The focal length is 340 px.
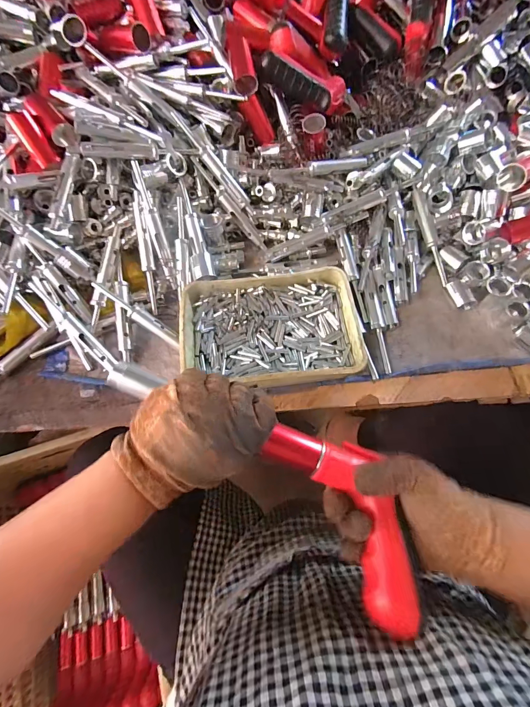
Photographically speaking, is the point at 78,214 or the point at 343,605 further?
the point at 78,214

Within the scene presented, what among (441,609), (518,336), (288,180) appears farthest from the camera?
(288,180)

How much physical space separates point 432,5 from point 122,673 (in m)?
1.349

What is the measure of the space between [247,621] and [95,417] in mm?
256

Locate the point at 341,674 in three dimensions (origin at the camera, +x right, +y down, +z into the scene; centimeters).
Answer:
(4.9, 20.2, 23.2)

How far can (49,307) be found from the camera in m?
0.415

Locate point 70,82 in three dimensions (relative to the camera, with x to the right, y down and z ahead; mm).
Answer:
(-253, -356, 430)

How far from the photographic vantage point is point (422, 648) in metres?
0.245

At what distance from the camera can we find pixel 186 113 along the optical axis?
438mm

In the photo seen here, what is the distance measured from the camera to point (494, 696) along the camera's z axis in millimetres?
206

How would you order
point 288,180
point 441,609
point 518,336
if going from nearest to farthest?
point 441,609 < point 518,336 < point 288,180

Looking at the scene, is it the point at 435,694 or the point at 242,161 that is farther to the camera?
the point at 242,161

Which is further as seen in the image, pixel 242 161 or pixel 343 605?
pixel 242 161

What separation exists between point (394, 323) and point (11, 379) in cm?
46.5

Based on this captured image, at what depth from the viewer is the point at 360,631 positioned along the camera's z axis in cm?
25.9

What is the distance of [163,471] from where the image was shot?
261mm

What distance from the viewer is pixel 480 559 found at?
26.9 centimetres

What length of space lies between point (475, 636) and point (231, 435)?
8.83 inches

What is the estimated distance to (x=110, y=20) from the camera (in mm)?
419

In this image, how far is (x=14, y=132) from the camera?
397 mm

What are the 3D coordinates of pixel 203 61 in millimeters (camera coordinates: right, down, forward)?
(-82, -396, 439)

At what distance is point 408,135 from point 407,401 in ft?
1.199
